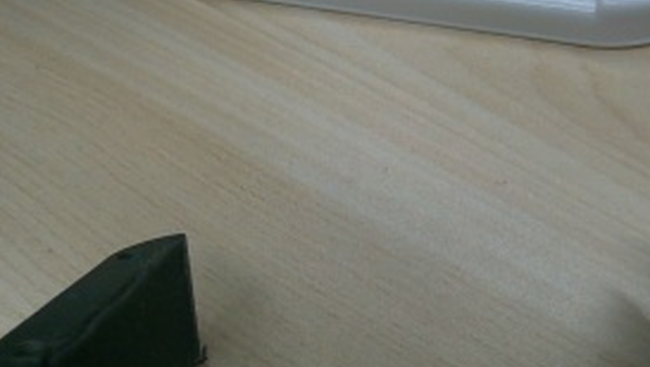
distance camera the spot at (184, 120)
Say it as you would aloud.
One hundred thirty millimetres.
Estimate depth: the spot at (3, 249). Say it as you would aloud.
One hundred sixteen millimetres.
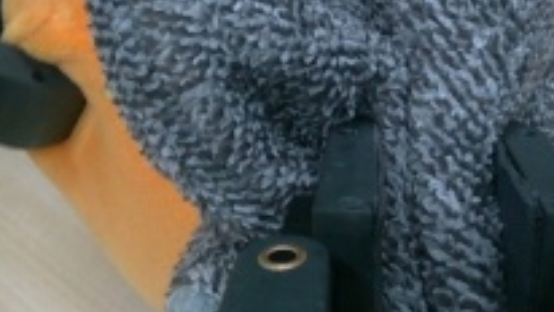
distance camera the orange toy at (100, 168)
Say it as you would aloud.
One hundred twenty-nine millimetres.
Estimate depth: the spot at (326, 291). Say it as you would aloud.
Sixty-three millimetres.
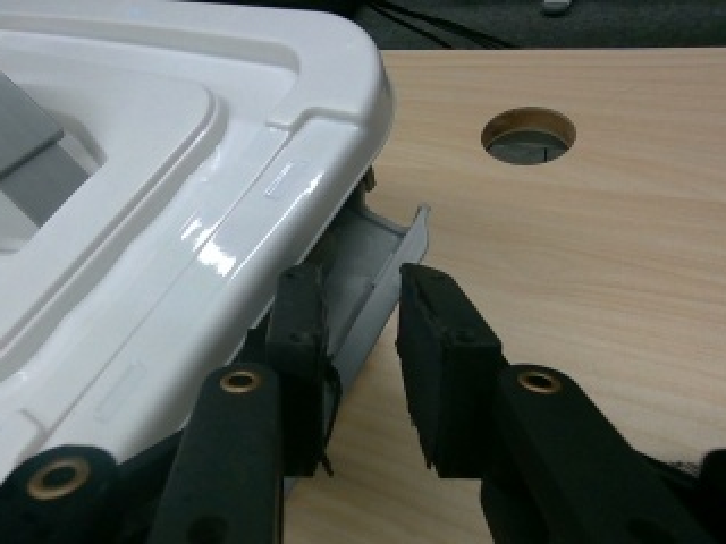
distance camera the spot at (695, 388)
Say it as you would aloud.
One hundred ninety-five millimetres.
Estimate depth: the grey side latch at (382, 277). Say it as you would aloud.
One hundred forty-eight millimetres.
